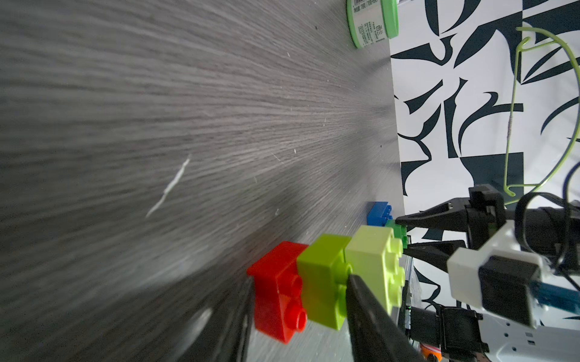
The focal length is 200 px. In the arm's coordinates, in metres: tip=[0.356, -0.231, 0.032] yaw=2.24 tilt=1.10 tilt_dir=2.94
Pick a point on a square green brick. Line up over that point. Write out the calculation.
Square green brick: at (325, 270)
Spot straight below the gripper: (292, 291)
Gap right in the image ≈ -0.001 m
Gap up in the image ≈ 0.012 m
Image right, in the arm's axes = (cos(yaw), sin(yaw)) = (cos(2.24), sin(2.24)) = (-0.620, 0.784)
Image up, in the arm's axes = (-sin(yaw), cos(yaw)) = (-0.784, -0.620)
Move = gap right × image right + gap up × image up = -0.001 × (-0.620, 0.784) + 0.012 × (-0.784, -0.620) = (-0.009, -0.008) m
Goal = tip + move = (0.356, -0.231) + (-0.009, -0.008) = (0.347, -0.239) m
Length of the move = √((-0.009)² + (-0.008)²) = 0.012 m
Already lined up (within 0.02 m)? 0.012 < 0.02, so yes
